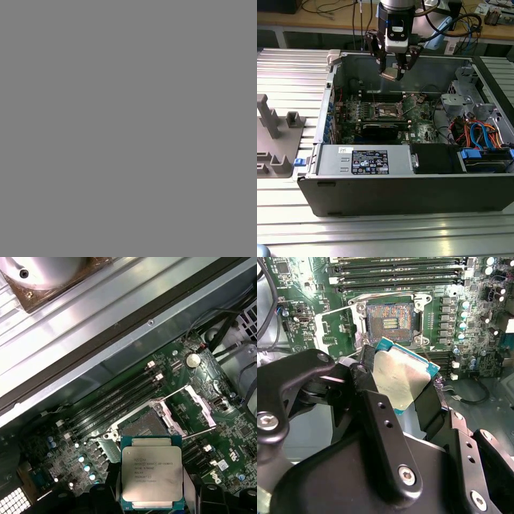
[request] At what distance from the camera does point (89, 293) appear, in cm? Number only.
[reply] 34
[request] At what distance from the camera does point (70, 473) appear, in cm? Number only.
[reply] 30
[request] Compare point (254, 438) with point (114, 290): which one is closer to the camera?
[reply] point (254, 438)
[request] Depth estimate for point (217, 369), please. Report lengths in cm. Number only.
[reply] 30
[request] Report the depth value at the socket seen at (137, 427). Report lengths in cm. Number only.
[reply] 30
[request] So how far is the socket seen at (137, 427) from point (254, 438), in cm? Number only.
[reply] 17
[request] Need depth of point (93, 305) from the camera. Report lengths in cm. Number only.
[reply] 34
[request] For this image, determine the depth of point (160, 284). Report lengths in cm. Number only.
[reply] 33
